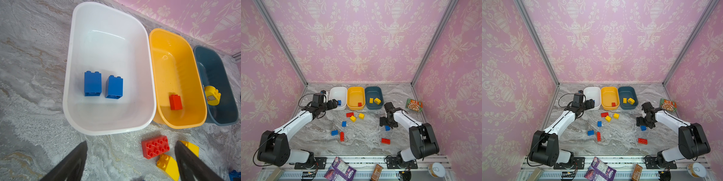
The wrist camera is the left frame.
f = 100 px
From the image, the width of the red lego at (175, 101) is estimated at 3.6 centimetres.
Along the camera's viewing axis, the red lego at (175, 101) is 29.6 centimetres out.
